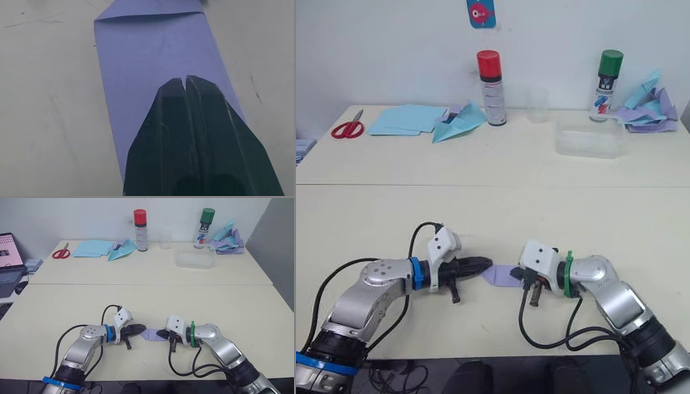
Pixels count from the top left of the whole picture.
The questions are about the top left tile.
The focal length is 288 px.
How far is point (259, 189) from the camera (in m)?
0.057
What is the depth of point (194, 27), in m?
0.119
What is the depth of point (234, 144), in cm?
6.5
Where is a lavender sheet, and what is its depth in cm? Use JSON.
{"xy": [161, 47], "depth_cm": 11.5}
